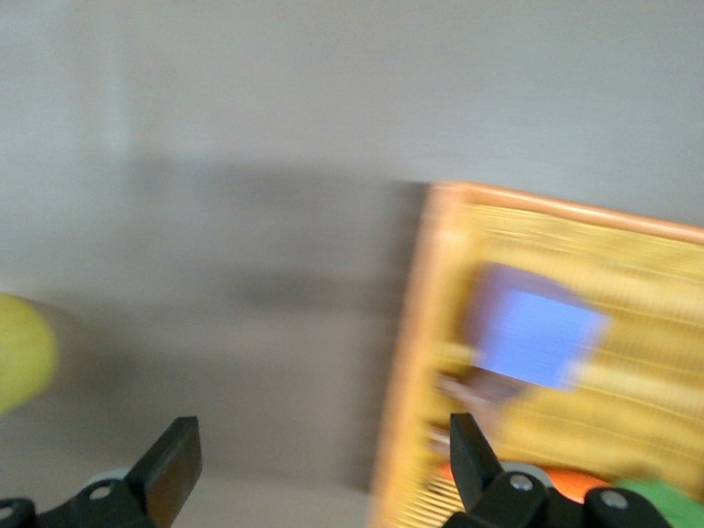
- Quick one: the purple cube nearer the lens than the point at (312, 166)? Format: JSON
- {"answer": true}
